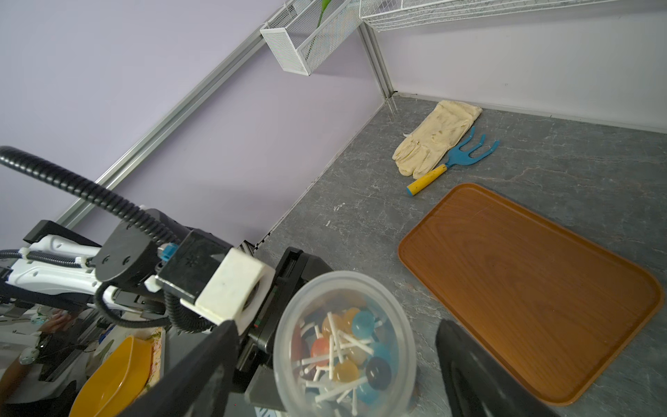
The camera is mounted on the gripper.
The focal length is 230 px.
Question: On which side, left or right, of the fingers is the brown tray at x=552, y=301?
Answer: Right.

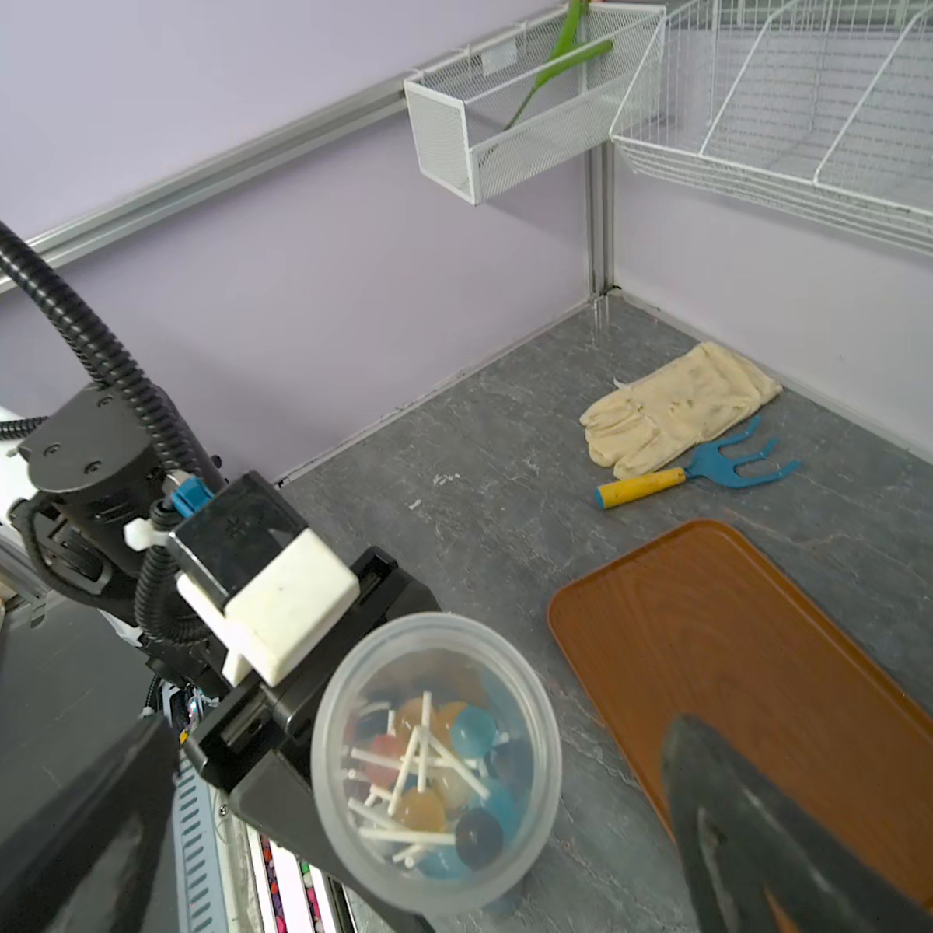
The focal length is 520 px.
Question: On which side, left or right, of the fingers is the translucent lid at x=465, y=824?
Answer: Right.

